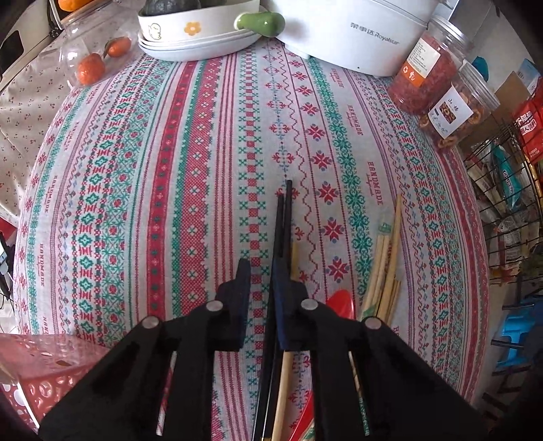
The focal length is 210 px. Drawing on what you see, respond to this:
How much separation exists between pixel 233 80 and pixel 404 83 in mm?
203

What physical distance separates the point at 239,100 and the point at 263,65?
0.071m

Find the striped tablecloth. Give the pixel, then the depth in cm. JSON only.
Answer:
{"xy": [170, 203], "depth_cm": 13.8}

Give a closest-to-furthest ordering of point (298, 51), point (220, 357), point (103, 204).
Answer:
point (220, 357), point (103, 204), point (298, 51)

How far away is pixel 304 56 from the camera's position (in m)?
0.207

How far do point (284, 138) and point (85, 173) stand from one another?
0.182 meters

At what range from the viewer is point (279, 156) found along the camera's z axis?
0.157 metres

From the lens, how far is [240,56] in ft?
0.652

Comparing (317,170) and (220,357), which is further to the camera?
(317,170)

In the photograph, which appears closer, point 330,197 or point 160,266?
point 160,266

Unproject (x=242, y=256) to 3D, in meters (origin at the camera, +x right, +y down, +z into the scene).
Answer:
(-0.013, 0.027, 0.131)

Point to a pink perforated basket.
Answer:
[40,367]

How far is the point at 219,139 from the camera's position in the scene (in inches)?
6.18

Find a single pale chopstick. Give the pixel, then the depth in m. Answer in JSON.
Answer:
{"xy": [294, 250], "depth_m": 0.136}

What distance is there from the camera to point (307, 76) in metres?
0.194

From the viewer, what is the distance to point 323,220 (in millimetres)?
144

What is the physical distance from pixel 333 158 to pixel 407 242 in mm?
96

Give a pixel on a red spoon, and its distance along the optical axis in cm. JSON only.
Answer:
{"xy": [341, 304], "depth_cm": 11.5}

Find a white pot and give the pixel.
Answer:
(357, 30)

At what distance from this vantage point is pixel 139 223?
0.428 feet

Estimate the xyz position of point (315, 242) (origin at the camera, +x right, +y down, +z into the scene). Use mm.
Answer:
(36, 20, 138)

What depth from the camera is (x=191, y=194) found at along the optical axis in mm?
141
